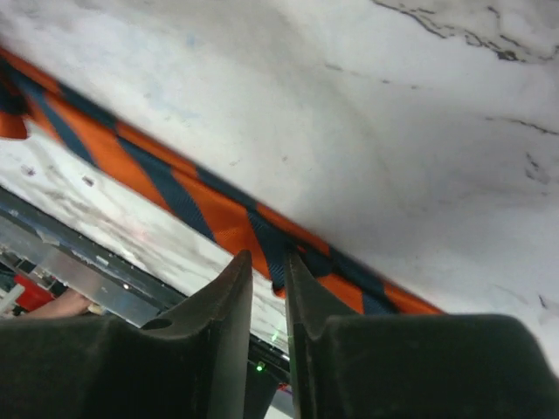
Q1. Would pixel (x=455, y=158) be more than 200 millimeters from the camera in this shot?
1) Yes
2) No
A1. 2)

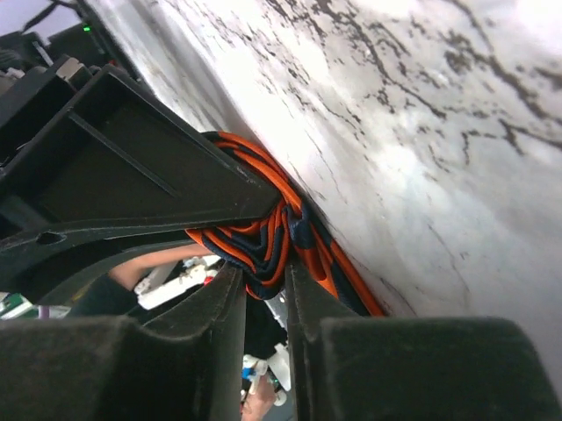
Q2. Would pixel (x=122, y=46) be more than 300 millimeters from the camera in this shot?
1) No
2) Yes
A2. 2)

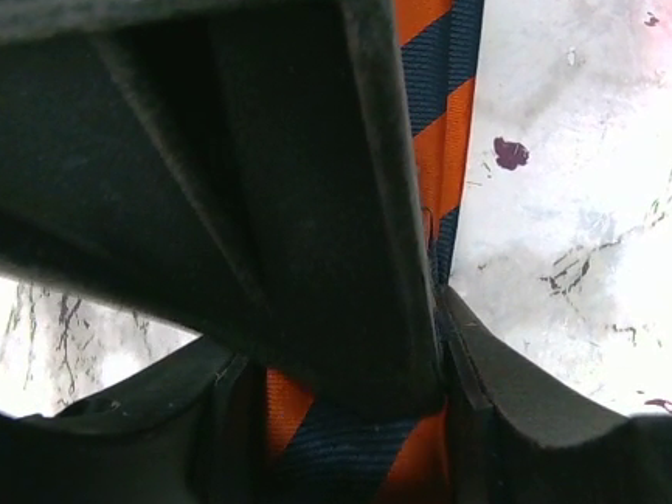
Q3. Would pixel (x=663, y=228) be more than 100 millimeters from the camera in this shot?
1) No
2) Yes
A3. 2)

